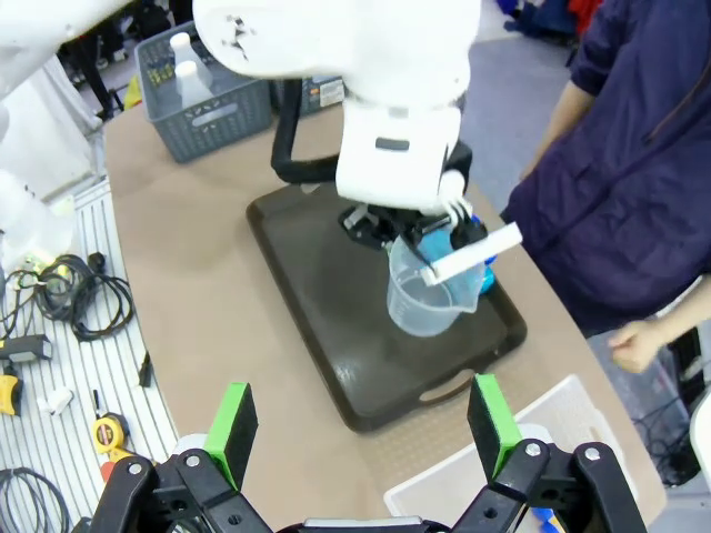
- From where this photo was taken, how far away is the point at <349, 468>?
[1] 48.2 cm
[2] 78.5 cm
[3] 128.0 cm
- [1] 48.2 cm
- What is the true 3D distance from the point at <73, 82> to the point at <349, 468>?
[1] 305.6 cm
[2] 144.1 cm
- [1] 305.6 cm
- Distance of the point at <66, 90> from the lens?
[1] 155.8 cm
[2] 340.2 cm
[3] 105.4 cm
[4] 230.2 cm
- [1] 155.8 cm
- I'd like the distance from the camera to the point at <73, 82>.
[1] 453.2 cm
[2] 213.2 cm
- [2] 213.2 cm
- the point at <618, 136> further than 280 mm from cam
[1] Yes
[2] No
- [1] Yes
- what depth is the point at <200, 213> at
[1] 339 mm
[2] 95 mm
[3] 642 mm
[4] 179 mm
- [3] 642 mm
